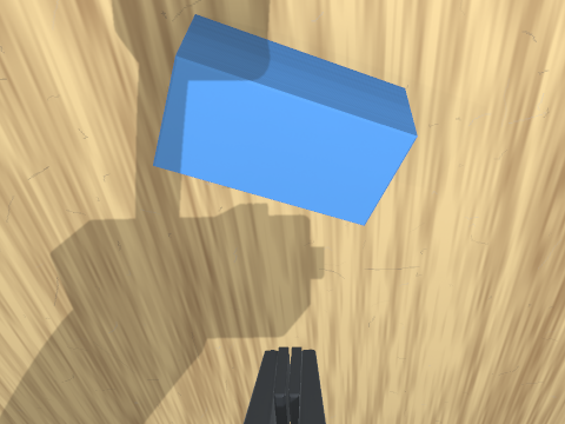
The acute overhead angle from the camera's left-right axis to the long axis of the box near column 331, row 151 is 18 degrees.
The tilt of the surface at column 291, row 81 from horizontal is 90 degrees.
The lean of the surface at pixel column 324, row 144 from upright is 90 degrees.
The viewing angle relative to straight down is 41 degrees.
